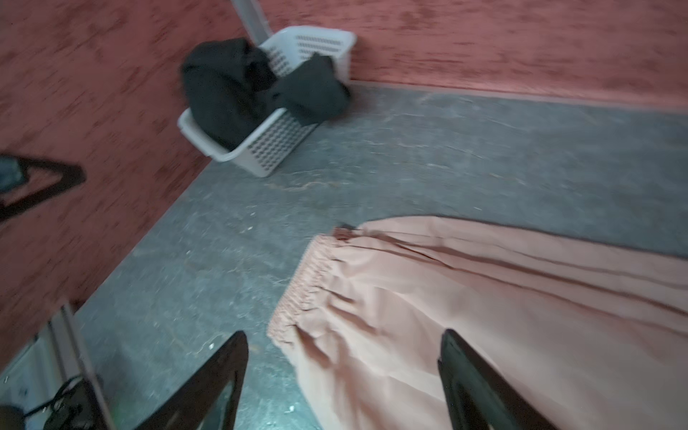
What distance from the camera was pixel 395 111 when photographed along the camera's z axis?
483 mm

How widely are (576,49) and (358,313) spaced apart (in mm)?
458

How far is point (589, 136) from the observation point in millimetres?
332

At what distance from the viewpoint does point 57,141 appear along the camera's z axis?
16.96 inches

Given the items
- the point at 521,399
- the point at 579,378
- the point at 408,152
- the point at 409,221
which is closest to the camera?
the point at 521,399

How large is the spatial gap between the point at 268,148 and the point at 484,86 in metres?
0.421

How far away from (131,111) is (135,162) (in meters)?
0.099

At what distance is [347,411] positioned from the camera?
0.720 ft

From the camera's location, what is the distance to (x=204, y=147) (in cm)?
43.6

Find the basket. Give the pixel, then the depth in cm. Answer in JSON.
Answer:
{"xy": [268, 149], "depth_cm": 45.3}

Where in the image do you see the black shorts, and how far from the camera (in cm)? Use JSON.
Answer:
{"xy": [230, 92], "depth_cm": 50.8}

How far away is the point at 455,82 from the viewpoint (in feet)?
1.567

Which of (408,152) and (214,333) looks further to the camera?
(408,152)

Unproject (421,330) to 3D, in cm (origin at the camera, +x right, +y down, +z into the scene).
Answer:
(8.7, 12.1, 25.4)

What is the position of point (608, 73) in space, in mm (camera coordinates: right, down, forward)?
(385, -181, 344)

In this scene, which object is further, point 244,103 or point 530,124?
point 244,103

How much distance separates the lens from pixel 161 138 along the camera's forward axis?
1.824ft

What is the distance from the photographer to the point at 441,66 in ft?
1.540

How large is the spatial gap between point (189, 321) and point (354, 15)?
607 mm

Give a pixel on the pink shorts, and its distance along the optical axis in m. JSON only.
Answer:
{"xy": [502, 316], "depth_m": 0.229}
